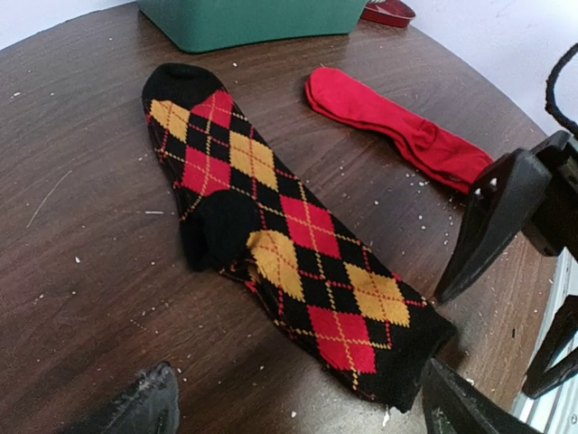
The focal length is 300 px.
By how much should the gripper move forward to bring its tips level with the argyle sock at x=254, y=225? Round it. 10 centimeters
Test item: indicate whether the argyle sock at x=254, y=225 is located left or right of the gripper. Left
